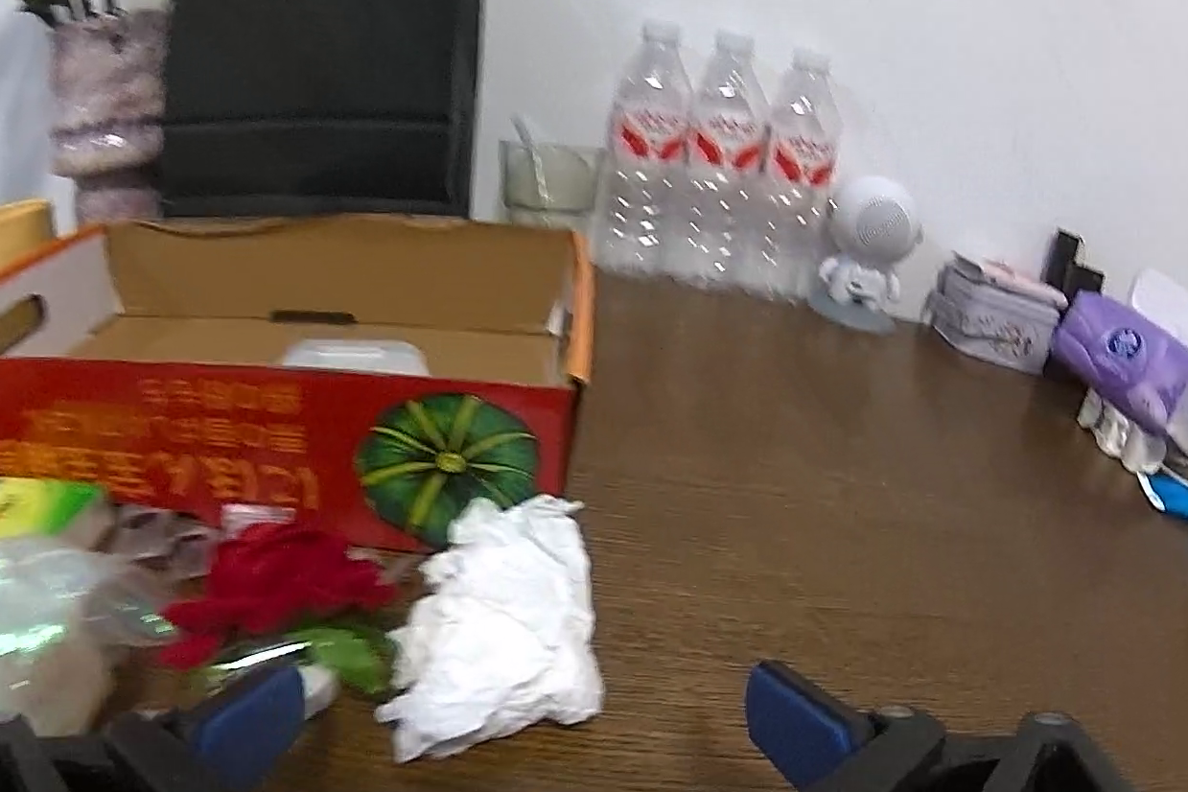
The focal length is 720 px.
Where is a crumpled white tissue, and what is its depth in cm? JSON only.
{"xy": [499, 631], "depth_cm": 18.5}
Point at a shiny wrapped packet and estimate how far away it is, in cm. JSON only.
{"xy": [15, 623], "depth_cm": 13.8}
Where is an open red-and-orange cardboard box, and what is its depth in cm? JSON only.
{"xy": [221, 431], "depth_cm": 22.6}
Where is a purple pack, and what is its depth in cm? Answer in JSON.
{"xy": [1121, 359], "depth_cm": 38.6}
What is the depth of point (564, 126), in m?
0.565
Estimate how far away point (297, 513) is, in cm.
24.5
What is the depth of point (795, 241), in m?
0.554
